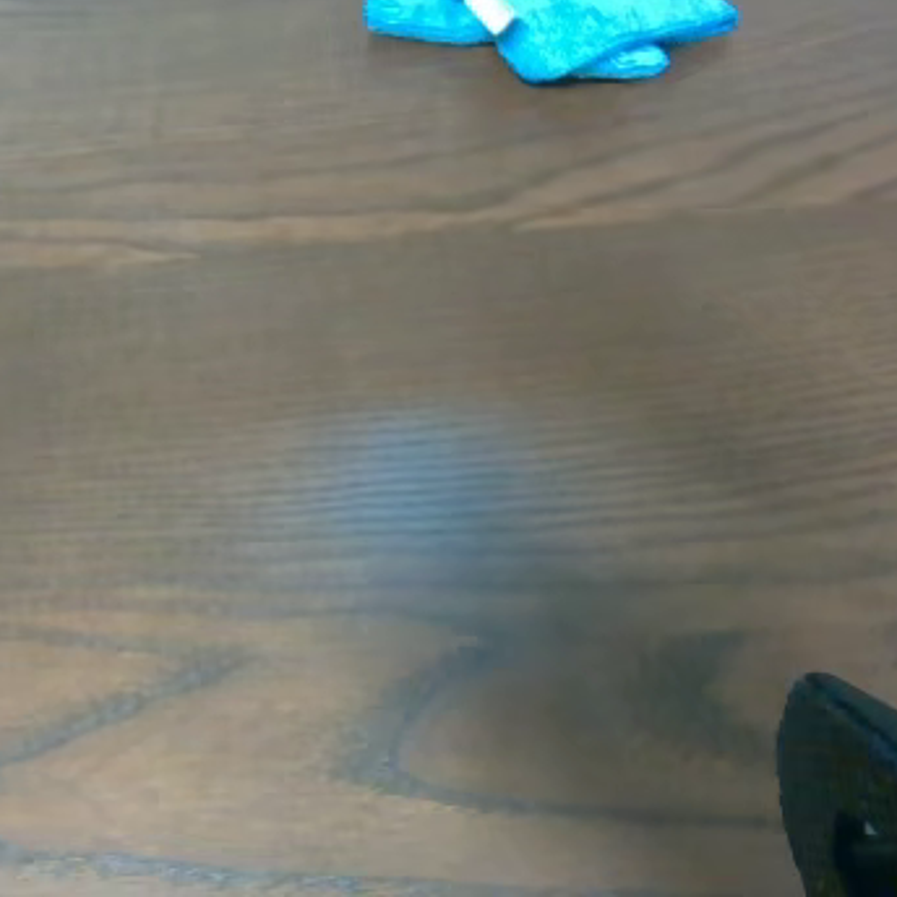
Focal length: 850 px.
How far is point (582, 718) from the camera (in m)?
0.259
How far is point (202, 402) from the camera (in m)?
0.333
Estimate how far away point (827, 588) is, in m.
0.273
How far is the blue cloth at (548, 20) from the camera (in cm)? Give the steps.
Actual span ≈ 18.3 cm
Opposite edges: (366, 20), (736, 20)
Apparent span = 736 - 366 = 370 px
Distance from the camera = focal length · actual span / apparent span = 850 · 18.3 / 370 = 42.0 cm
